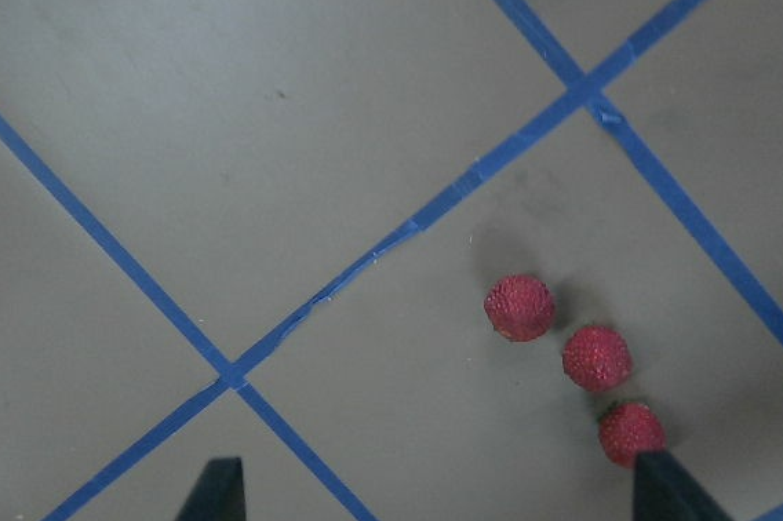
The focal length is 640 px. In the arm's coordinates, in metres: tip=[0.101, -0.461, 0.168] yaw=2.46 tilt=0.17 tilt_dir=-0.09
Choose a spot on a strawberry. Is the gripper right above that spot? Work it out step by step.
Strawberry: pixel (520, 309)
Spot straight below the gripper: (459, 286)
Gap right in the image: about 0.029 m
Gap up in the image: about -0.002 m
Image right, in the arm's axes = (cos(yaw), sin(yaw)) = (cos(2.46), sin(2.46)) = (-0.777, 0.630)
Image up, in the arm's axes = (-sin(yaw), cos(yaw)) = (-0.630, -0.777)
Move = gap right * image right + gap up * image up = 0.029 * (-0.777, 0.630) + (-0.002) * (-0.630, -0.777) = (-0.021, 0.020) m
New position = tip + move = (0.101, -0.461) + (-0.021, 0.020) = (0.080, -0.441) m
Distance to move = sqrt((-0.021)^2 + 0.020^2) = 0.029 m
Lined up (within 0.02 m)? 0.029 >= 0.02, so no
